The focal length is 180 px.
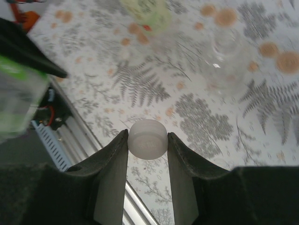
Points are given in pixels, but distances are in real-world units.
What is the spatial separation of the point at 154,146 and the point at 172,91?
26.0 centimetres

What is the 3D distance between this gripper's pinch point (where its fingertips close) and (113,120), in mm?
289

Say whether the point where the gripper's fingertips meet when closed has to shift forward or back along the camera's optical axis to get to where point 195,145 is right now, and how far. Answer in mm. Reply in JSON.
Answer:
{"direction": "forward", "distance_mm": 200}

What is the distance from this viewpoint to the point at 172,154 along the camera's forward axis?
0.11 metres

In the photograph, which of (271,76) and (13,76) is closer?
(13,76)

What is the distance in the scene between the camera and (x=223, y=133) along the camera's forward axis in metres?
0.33

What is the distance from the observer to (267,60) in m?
0.33

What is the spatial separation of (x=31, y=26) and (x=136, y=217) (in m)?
0.71

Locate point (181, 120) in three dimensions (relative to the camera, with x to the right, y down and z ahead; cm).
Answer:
(6.1, 1.8, 36.7)

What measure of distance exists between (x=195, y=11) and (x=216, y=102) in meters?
0.21

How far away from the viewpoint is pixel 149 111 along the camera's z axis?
1.299 feet

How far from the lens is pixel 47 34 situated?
56.5 centimetres

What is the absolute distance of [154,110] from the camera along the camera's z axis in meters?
0.39

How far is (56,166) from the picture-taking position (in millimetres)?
464

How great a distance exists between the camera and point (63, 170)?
45.4 cm

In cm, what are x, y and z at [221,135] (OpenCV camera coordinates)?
(13.1, 4.3, 33.5)

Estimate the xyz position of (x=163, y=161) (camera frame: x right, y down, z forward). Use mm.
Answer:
(26, 100, 366)

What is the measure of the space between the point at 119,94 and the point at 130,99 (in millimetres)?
34

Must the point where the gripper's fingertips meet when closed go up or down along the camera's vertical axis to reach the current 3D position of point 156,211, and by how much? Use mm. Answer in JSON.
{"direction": "down", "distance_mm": 175}

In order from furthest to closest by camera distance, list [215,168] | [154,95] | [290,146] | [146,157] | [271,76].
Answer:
[154,95], [271,76], [290,146], [146,157], [215,168]

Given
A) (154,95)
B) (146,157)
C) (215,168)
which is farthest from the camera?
(154,95)

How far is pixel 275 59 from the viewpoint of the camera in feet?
1.06

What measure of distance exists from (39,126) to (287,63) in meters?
0.60

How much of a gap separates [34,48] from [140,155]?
16.8cm

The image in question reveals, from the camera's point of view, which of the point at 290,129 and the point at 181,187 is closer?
the point at 181,187

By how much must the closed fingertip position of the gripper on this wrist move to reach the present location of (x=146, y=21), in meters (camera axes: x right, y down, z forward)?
(-0.005, -0.167, 0.152)
